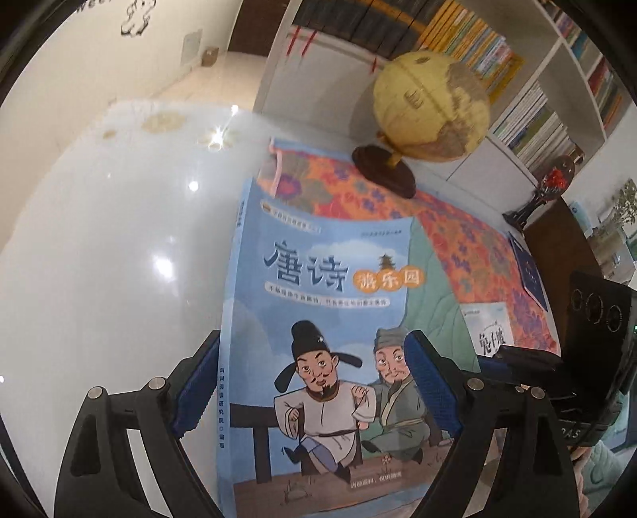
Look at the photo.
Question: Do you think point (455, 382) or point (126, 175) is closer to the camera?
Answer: point (455, 382)

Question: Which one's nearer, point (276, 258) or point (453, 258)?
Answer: point (276, 258)

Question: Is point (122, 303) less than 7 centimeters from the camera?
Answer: no

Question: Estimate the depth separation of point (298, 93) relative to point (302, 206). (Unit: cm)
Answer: 9.1 centimeters

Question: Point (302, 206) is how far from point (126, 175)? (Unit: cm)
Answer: 24.1 centimeters

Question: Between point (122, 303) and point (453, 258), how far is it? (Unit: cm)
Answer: 44.8 centimeters

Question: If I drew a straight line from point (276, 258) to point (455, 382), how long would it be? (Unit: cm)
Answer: 12.7 centimeters

